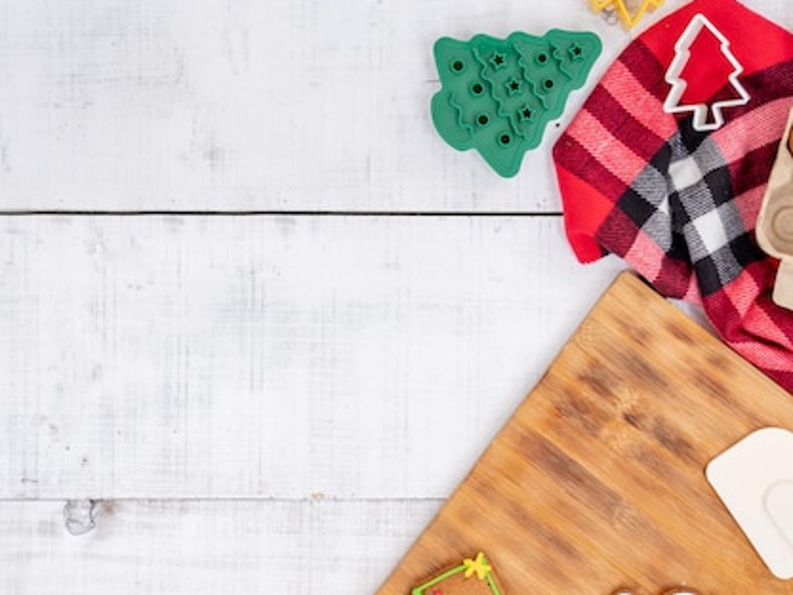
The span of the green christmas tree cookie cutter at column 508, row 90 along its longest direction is 0.12 m.
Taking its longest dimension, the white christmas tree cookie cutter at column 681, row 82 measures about 0.07 m.
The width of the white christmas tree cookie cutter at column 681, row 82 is 0.05 m.
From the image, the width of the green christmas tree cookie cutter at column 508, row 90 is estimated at 0.08 m.
